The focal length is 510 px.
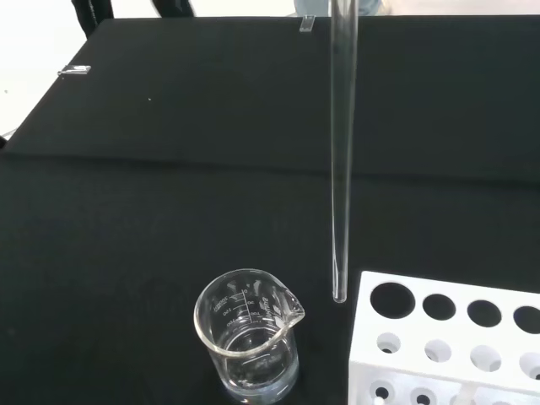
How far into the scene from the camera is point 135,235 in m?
0.537

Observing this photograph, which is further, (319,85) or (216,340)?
(319,85)

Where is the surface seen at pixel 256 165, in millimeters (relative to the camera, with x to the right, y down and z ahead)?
(-18, -43, 591)

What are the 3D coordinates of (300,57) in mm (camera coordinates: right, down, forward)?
(40, -207, 732)

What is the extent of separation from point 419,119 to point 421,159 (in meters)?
0.070

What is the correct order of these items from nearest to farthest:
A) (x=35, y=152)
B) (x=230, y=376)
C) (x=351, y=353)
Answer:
(x=351, y=353), (x=230, y=376), (x=35, y=152)

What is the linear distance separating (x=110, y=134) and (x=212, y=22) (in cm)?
28.4

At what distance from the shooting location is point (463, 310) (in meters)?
0.346

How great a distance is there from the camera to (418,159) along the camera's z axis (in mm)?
572

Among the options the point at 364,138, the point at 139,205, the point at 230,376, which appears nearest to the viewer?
the point at 230,376

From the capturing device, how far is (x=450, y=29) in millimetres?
741

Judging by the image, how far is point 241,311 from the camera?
1.341 ft

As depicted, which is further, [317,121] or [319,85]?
[319,85]

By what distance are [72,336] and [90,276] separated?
2.52 inches

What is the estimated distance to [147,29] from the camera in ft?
2.717

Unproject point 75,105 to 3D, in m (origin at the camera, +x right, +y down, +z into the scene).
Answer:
(-0.268, -0.134, 0.706)

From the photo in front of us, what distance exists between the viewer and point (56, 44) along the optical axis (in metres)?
0.900

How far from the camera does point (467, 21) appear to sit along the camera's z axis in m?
0.751

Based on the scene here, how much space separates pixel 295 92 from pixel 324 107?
2.03 inches

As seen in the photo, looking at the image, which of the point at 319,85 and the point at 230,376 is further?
the point at 319,85

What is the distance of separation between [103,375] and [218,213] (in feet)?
0.634

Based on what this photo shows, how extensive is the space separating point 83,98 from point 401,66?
1.428ft

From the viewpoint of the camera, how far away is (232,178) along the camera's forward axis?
58.0 centimetres
